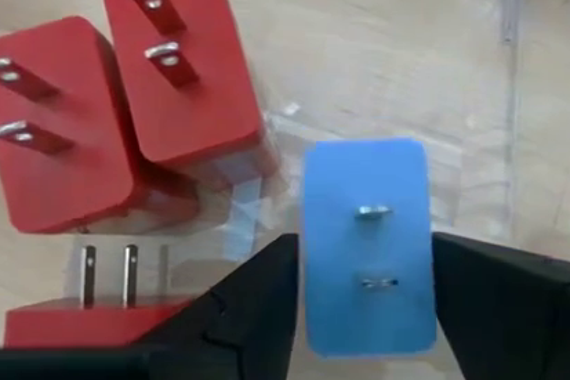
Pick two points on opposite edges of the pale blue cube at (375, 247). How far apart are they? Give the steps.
Actual size ≈ 2.6 cm
Edges: (304, 251), (431, 244)
Size in the image = √((431 − 304)² + (251 − 244)²) = 127 px
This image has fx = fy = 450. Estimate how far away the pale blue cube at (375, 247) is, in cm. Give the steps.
Depth = focal length × actual size / size in the image = 450 × 2.6 / 127 = 9.2 cm
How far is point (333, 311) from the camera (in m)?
0.09
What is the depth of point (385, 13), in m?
0.17
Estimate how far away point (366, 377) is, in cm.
14.8
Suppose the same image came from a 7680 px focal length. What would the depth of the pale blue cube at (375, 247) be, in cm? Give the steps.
Depth = focal length × actual size / size in the image = 7680 × 2.6 / 127 = 157.2 cm
